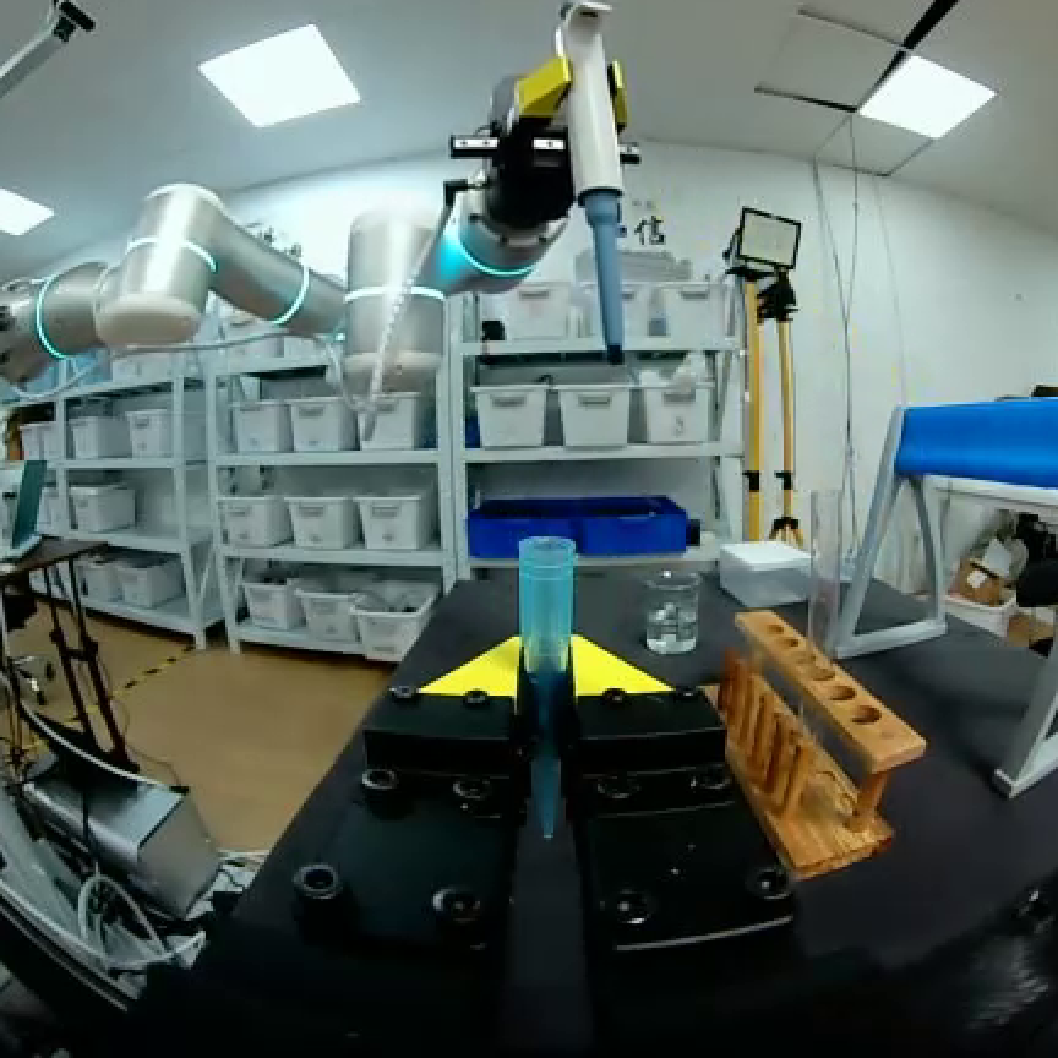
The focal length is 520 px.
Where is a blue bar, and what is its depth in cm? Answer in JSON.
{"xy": [934, 446], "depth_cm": 39.0}
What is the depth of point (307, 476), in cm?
251.5
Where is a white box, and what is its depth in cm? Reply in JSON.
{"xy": [596, 410], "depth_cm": 190.6}
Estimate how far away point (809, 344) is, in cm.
248.1
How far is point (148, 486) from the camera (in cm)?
254.3
